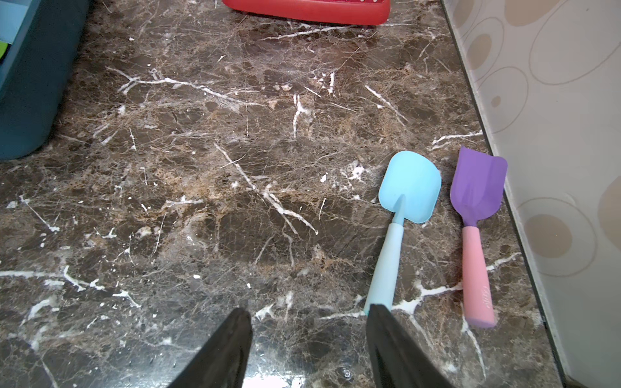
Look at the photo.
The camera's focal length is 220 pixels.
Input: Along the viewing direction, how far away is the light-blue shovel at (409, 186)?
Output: 274 mm
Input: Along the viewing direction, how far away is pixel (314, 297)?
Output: 240 mm
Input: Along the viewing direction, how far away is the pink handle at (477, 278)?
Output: 237 mm
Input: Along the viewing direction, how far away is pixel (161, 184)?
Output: 263 mm
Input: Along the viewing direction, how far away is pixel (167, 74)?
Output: 314 mm
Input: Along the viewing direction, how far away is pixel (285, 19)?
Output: 373 mm
